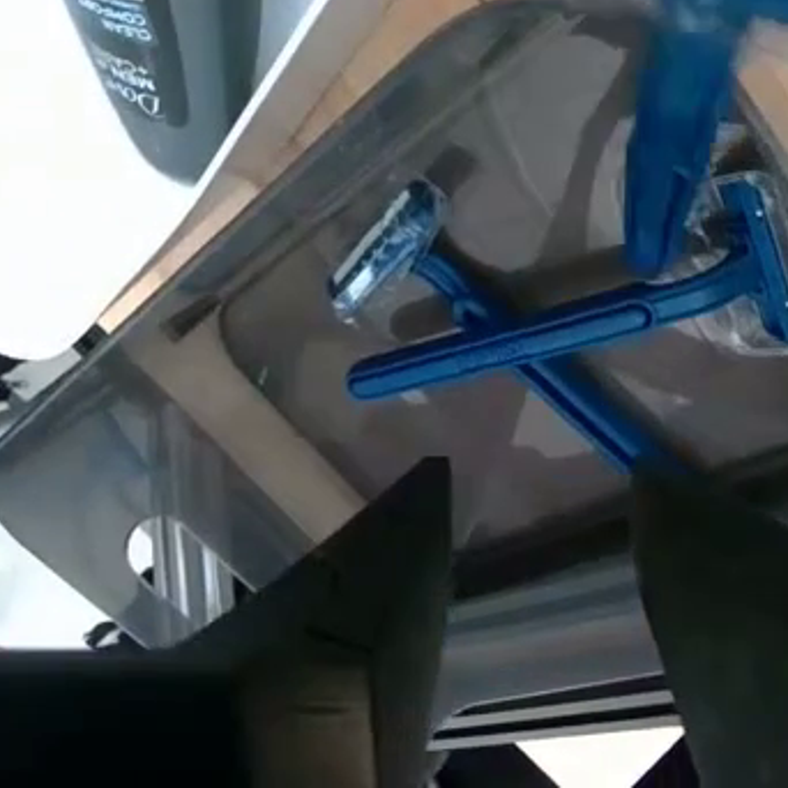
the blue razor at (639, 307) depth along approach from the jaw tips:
0.055 meters
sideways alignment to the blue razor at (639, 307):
Right 0.022 meters
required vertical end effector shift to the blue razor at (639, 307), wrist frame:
Up 0.013 meters
